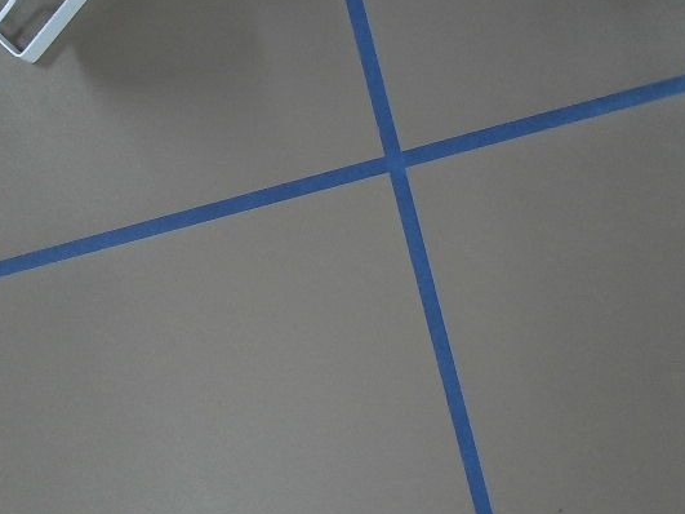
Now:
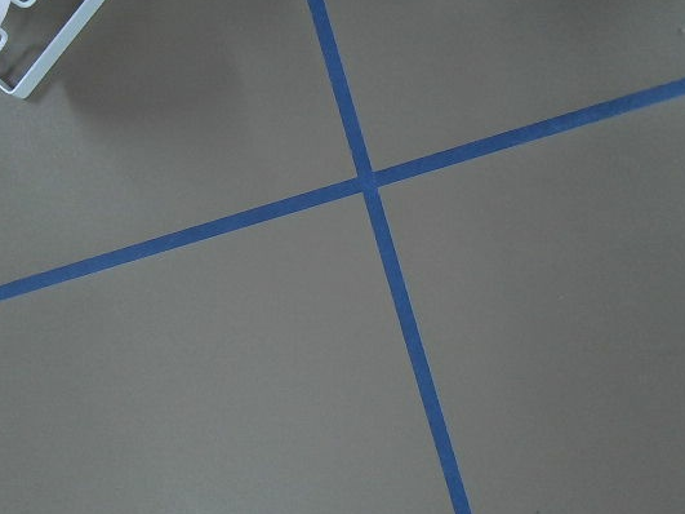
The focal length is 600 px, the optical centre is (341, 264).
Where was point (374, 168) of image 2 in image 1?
[403, 147]
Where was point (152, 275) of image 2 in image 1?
[165, 254]
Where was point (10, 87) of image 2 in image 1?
[19, 49]
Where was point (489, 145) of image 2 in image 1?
[525, 126]
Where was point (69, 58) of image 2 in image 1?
[81, 21]
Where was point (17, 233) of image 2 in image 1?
[23, 205]
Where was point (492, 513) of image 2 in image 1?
[513, 510]
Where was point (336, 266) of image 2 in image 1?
[358, 250]
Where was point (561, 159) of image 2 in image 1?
[601, 143]
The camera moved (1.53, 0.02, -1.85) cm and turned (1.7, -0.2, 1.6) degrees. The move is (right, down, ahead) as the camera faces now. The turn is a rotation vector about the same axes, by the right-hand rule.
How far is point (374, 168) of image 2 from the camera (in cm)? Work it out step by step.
Same point in image 1: (403, 147)
Lens distortion: small
Without the rotation = (403, 147) rotated by (-1.7, 0.2, -1.6) degrees = (402, 164)
Disparity in x = 402 - 374 = 28 px
Pixels from centre = 402 - 341 = 61 px
Depth = (focal length · move right - pixels from centre · move ahead) / disparity = (600 · 1.53 - 61 · (-1.85)) / 28 = (918 - (-112.85)) / 28 = 1030.85 / 28 = 36.8 cm
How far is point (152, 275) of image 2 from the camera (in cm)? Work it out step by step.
Same point in image 1: (165, 254)
Lens distortion: small
Without the rotation = (165, 254) rotated by (-1.7, 0.2, -1.6) degrees = (167, 277)
Disparity in x = 167 - 152 = 15 px
Pixels from centre = 167 - 341 = -174 px
Depth = (focal length · move right - pixels from centre · move ahead) / disparity = (600 · 1.53 - (-174) · (-1.85)) / 15 = (918 - 321.9) / 15 = 596.1 / 15 = 39.7 cm
